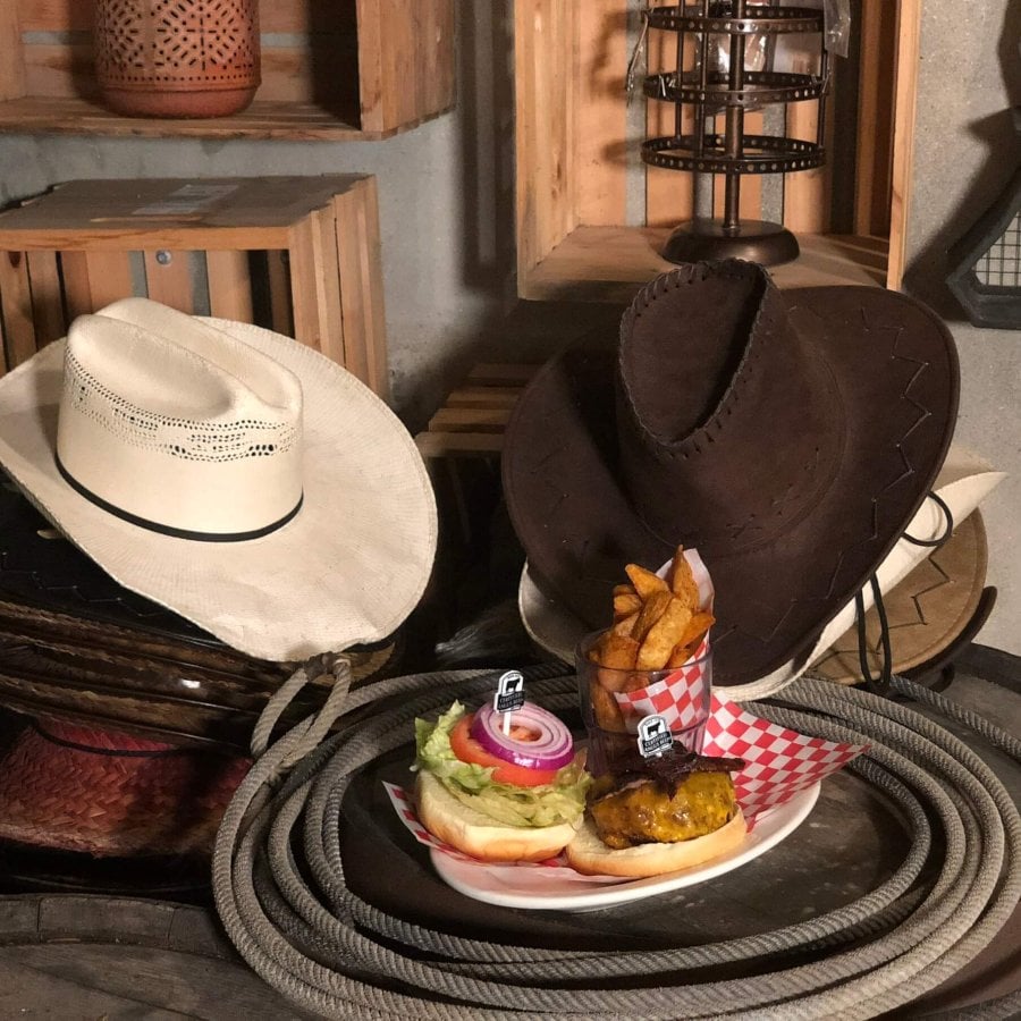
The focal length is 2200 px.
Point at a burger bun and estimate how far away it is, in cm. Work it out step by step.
Location: (649, 854)
Opposite edges: (567, 859), (742, 841)
Size in pixels = √((742 − 567)² + (859 − 841)²) = 176 px
True size ≈ 11.2 cm
Depth = focal length × true size ÷ size in pixels = 2200 × 11.2 ÷ 176 = 140.0 cm
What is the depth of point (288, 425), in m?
1.634
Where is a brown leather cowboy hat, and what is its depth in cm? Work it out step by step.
Location: (734, 450)
Opposite edges: (513, 522), (955, 379)
Size in pixels = √((955 − 513)² + (522 − 379)²) = 465 px
True size ≈ 33.7 cm
Depth = focal length × true size ÷ size in pixels = 2200 × 33.7 ÷ 465 = 159.4 cm
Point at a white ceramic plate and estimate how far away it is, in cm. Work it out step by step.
Location: (610, 889)
Opposite edges: (447, 883), (804, 818)
Size in pixels = √((804 − 447)² + (883 − 818)²) = 363 px
True size ≈ 23.2 cm
Depth = focal length × true size ÷ size in pixels = 2200 × 23.2 ÷ 363 = 140.6 cm
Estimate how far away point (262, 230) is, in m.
1.850
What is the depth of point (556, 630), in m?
1.685
